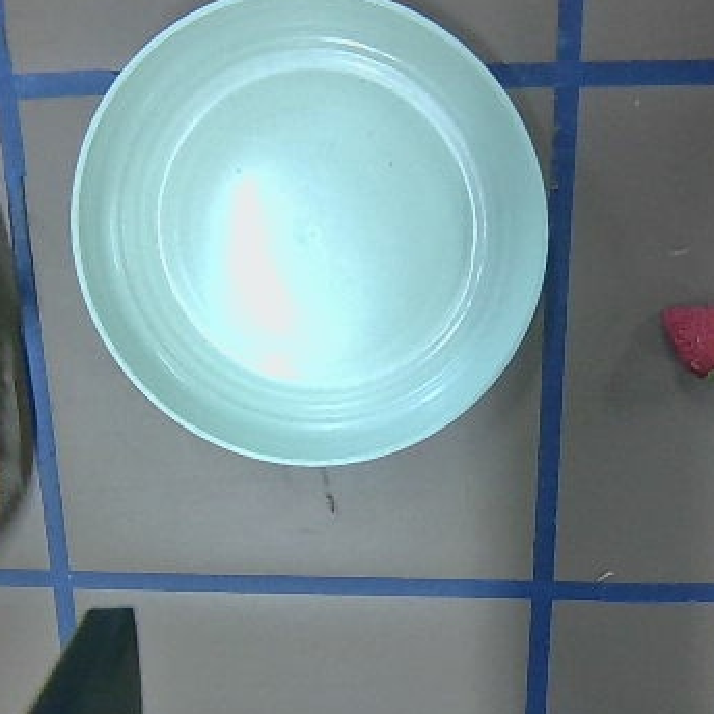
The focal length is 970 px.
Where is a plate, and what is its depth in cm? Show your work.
Location: (310, 223)
Edge pixels: (71, 226), (546, 226)
Size in pixels = 546 − 71 = 475 px
True size ≈ 19.7 cm
Distance from the camera = focal length × true size ÷ size in pixels = 970 × 19.7 ÷ 475 = 40.2 cm
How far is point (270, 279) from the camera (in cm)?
42.7
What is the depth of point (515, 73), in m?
0.400
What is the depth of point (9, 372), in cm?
45.8
